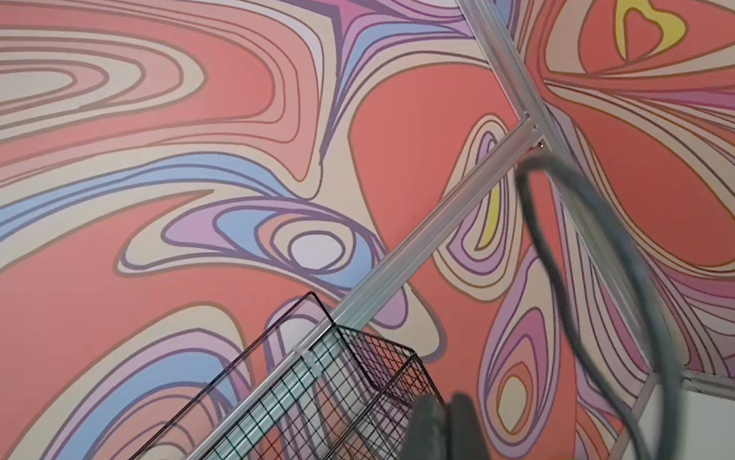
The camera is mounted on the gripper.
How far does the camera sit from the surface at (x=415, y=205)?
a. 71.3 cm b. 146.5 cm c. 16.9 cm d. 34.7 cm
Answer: a. 71.3 cm
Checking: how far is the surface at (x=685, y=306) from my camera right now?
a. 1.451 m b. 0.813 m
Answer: b. 0.813 m
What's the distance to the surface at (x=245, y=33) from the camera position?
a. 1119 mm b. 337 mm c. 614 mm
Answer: c. 614 mm
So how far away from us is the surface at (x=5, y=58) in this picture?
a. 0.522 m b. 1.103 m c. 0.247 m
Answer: a. 0.522 m
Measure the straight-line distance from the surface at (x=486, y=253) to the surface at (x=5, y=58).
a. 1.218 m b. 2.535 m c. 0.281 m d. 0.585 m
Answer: d. 0.585 m
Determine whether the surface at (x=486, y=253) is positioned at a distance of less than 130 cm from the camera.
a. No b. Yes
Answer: b. Yes
